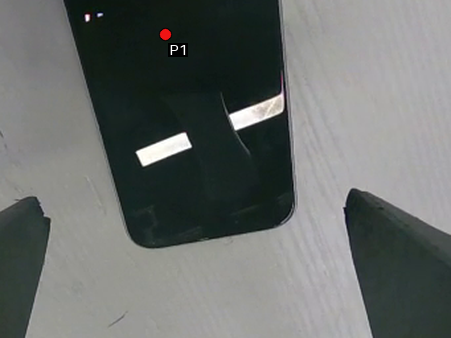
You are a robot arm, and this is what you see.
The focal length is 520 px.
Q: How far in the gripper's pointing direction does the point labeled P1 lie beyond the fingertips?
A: For the fingertips to be even with the point labeled P1, the arm must advance 6.0 centimetres.
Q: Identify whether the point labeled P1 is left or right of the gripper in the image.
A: Measured against the claw, the point labeled P1 lies left.
